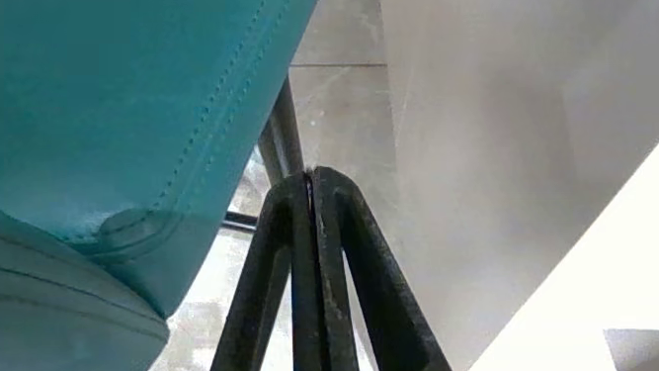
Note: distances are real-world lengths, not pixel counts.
* **Distance (the spot at pixel x=356, y=23, the spot at pixel x=562, y=75):** 33.3in
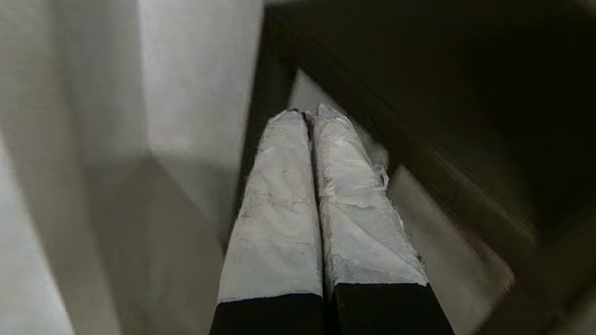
* **Distance (the spot at pixel x=362, y=117, the spot at pixel x=242, y=2):** 54.5in
